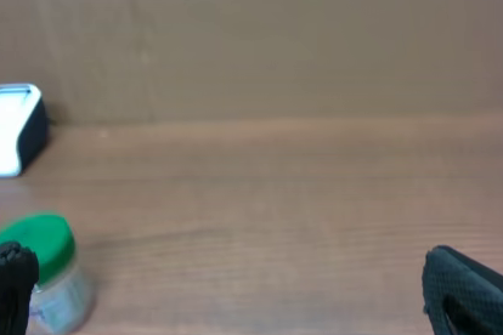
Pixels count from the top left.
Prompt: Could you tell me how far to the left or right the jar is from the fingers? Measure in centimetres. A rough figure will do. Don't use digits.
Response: Fourteen centimetres to the left

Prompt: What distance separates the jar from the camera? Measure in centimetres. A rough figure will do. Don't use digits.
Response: Thirty-one centimetres

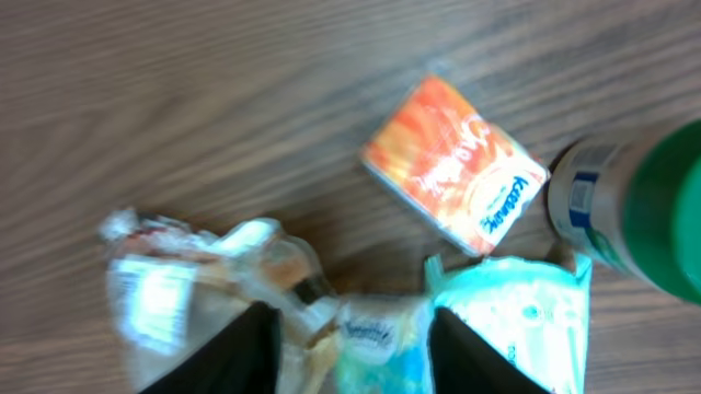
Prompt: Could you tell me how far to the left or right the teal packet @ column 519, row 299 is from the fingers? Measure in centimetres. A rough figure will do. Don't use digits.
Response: Eight centimetres to the right

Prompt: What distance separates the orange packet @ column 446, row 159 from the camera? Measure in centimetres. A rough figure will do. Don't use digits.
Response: Sixteen centimetres

